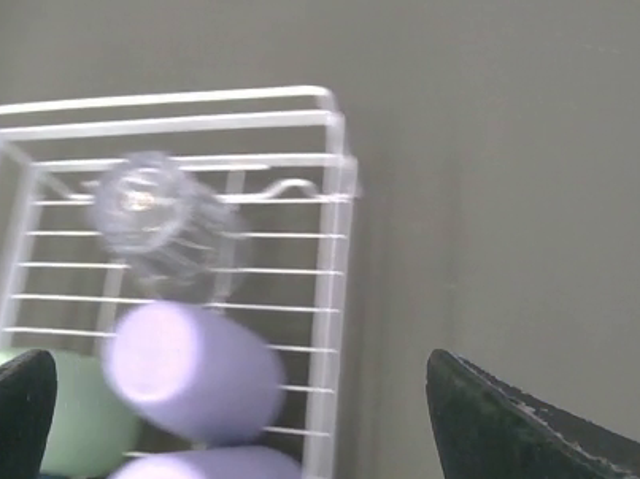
> 4cm: is the lilac cup seen at (x=194, y=371) wider than that? Reply YES or NO.
YES
> Distance, the dish rack seen at (x=59, y=295) to the lilac cup seen at (x=194, y=371) (cm)? Roughly is fine.
about 26cm
> What's the distance to the lilac cup seen at (x=194, y=371) from the camera position (cm)? Roughly is fine.
about 30cm
